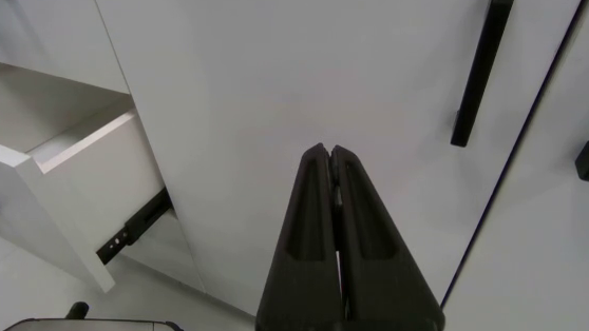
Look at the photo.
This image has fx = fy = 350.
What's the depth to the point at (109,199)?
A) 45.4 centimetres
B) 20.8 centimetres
A)
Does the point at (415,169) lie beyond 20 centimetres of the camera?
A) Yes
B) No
A)
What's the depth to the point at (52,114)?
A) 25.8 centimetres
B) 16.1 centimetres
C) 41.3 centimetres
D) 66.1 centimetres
D)
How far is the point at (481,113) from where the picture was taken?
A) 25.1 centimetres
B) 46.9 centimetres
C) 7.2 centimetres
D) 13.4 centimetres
A)
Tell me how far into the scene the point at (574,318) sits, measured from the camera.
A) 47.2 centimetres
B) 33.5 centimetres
B)
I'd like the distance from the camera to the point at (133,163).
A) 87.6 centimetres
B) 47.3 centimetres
B)
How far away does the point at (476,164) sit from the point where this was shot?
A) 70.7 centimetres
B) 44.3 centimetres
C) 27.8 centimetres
C)
